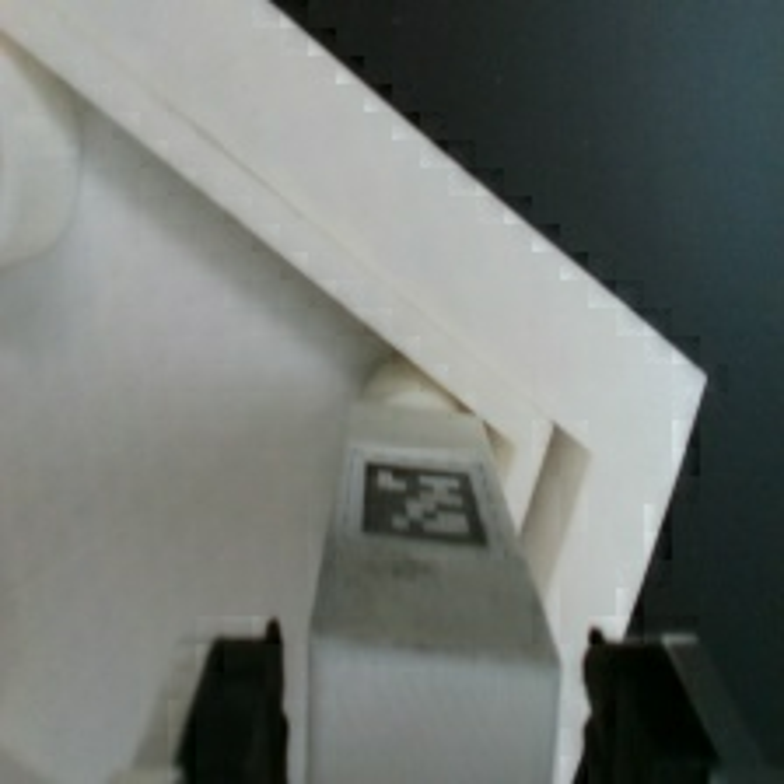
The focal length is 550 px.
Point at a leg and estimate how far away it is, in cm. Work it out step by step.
Pixel: (428, 561)
Edges: (320, 591), (533, 591)
Span in pixels = 533 - 320 = 213 px
Actual span ≈ 2.7 cm
Distance from the camera = focal length * actual span / span in pixels = 550 * 2.7 / 213 = 7.0 cm
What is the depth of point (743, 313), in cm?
15.3
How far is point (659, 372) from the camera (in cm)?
12.6
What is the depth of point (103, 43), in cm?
11.7
